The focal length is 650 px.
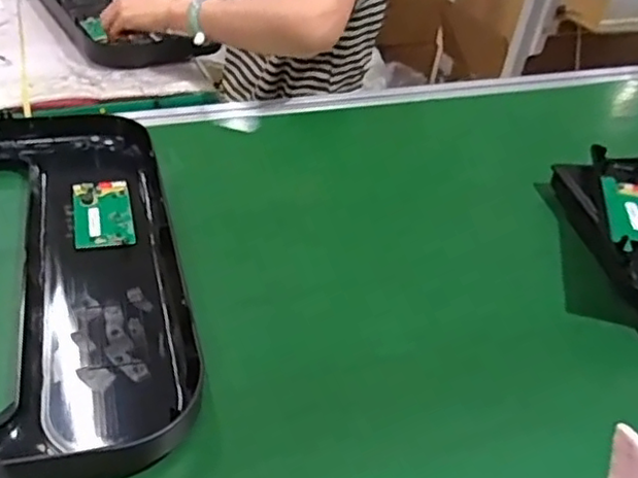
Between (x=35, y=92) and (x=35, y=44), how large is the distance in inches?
6.11

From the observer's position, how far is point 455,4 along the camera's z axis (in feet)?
8.55

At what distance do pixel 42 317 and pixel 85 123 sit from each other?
0.999ft

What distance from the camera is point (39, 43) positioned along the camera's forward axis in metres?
0.98

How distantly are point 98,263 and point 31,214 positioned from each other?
0.11 metres

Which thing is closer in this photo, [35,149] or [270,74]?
[35,149]

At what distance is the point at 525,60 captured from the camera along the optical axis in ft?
7.01

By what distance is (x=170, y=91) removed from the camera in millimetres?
927

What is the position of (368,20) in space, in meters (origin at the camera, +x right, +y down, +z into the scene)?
(0.075, -0.356, 1.093)

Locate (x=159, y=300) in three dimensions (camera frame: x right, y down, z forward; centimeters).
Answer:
(-14.9, 5.7, 59.0)

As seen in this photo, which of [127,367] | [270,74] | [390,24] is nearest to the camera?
[127,367]

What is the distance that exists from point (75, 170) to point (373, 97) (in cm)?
47.9

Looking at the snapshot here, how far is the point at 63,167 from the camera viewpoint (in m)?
0.74

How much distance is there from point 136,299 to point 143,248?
0.07 m

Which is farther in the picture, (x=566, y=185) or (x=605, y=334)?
(x=566, y=185)

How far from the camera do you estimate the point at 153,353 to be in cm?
54.2

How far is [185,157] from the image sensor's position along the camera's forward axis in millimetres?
917

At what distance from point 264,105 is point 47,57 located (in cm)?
33.4

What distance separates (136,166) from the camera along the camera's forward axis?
2.469 feet

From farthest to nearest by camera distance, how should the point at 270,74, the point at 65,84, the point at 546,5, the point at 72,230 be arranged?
the point at 546,5
the point at 270,74
the point at 65,84
the point at 72,230

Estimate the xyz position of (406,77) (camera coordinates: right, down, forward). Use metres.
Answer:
(0.313, -0.602, 2.535)

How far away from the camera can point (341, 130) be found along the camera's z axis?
3.530 ft
